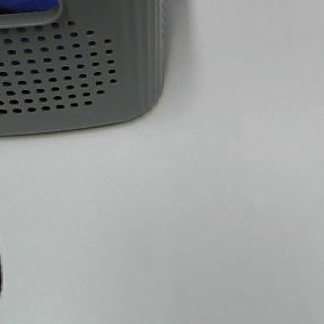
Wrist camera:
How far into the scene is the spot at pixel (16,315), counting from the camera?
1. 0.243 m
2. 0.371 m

2

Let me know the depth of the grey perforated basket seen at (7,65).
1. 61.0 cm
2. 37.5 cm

2

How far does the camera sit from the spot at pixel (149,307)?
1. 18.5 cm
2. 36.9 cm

2

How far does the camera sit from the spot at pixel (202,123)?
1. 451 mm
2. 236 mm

1

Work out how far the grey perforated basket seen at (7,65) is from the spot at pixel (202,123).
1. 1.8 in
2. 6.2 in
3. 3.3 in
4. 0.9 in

2

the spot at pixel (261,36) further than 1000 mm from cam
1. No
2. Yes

1

